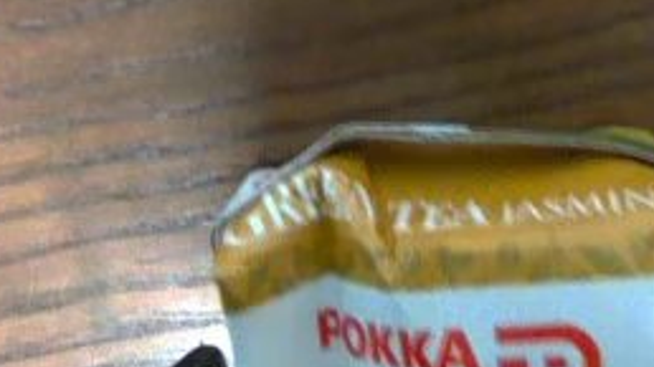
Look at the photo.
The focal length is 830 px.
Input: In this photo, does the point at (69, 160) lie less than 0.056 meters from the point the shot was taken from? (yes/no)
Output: no
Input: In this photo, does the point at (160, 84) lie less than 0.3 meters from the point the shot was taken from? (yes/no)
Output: yes
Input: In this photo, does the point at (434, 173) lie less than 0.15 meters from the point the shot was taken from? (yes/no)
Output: yes
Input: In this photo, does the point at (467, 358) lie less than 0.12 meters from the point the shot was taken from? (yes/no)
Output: yes
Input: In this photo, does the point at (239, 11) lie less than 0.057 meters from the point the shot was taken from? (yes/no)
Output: no
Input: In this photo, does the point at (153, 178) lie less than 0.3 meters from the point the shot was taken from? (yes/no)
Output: yes
